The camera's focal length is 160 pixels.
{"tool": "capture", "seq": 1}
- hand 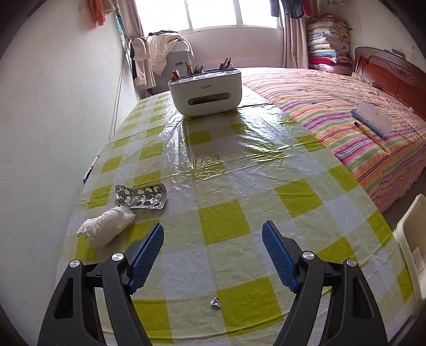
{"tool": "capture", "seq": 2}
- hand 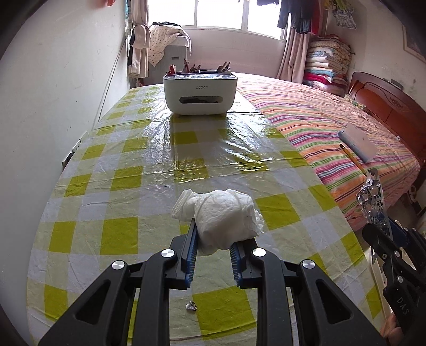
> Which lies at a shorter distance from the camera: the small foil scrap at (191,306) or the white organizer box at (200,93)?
The small foil scrap.
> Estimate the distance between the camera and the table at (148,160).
Around 11.5 inches.
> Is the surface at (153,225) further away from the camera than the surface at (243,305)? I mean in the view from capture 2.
Yep.
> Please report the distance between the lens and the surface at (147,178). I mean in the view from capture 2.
Around 10.1 inches.
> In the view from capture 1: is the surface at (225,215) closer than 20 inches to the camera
Yep.
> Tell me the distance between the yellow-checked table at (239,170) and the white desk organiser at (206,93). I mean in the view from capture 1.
Around 9.5 inches.
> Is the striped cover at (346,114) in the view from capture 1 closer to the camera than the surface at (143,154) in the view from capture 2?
Nope.
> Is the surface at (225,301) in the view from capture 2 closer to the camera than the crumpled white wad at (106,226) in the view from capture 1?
Yep.
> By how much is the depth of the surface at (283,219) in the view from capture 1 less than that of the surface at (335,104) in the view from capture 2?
28.6 inches.
